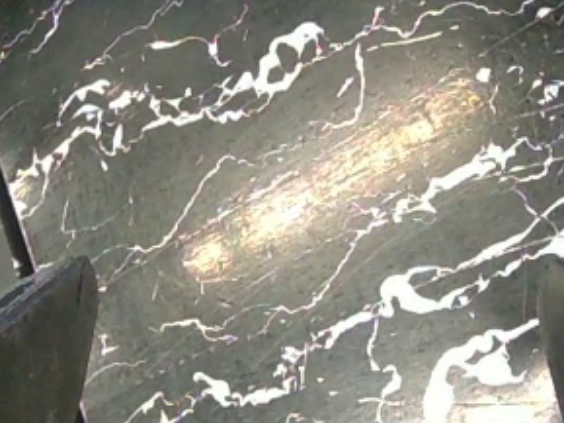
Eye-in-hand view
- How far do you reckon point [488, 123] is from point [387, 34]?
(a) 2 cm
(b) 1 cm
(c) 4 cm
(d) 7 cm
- d
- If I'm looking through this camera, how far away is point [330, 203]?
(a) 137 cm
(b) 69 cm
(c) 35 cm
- c
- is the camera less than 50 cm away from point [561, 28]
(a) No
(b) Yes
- b
